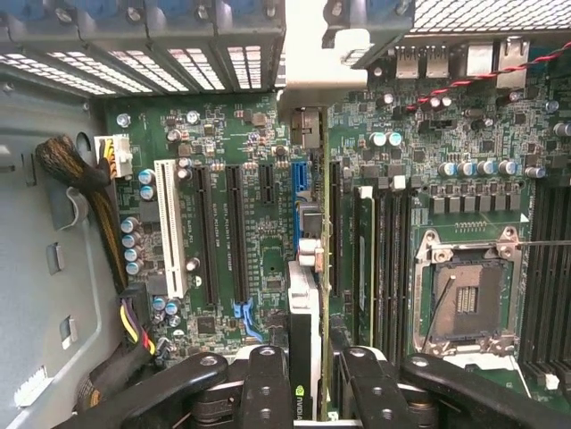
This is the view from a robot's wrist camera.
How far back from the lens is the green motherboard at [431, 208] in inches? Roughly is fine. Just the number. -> 9
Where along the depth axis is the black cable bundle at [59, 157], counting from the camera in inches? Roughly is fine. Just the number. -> 6
